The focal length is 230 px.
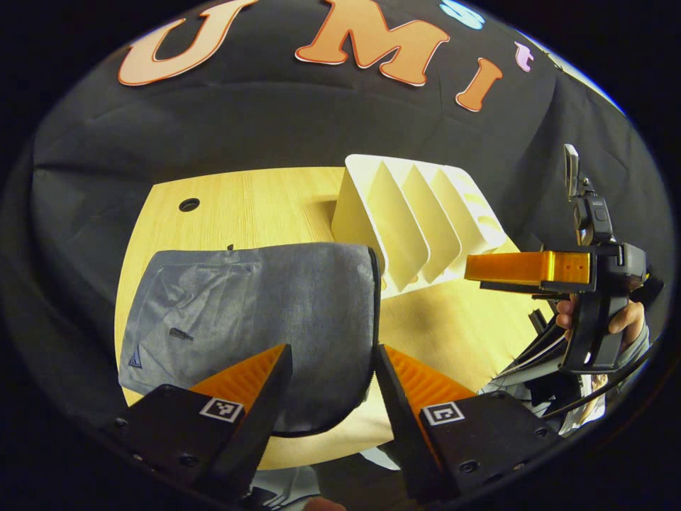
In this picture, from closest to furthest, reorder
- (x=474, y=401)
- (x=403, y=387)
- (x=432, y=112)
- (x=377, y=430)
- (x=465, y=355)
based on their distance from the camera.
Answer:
1. (x=474, y=401)
2. (x=403, y=387)
3. (x=377, y=430)
4. (x=465, y=355)
5. (x=432, y=112)

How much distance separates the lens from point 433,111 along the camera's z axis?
53.1cm

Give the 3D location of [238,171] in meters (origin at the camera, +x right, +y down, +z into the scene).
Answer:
(-0.306, -0.292, 0.597)

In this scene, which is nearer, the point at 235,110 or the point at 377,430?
the point at 377,430

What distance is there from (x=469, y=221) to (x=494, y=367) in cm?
37.4

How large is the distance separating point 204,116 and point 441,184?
597mm

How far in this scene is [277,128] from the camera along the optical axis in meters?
0.495

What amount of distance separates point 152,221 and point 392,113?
76.2 cm

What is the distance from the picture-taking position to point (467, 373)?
0.347 meters

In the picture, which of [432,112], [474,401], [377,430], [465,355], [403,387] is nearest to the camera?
[474,401]

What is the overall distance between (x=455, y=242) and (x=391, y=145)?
484mm

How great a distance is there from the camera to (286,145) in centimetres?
55.9

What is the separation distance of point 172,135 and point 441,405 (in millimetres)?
687

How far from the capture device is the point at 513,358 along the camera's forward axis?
378mm

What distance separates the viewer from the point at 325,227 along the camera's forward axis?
52.3 centimetres

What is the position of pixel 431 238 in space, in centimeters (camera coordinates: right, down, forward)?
(18.6, -3.9, 43.5)

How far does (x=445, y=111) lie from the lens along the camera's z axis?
1.702 feet

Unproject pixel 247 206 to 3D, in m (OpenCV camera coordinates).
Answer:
(-0.228, -0.140, 0.518)

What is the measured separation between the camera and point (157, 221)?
43.0 cm

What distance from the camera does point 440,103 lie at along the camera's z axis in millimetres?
498

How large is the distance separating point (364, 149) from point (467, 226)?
1.460ft

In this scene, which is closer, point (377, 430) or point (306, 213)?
point (377, 430)

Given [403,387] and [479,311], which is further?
[479,311]
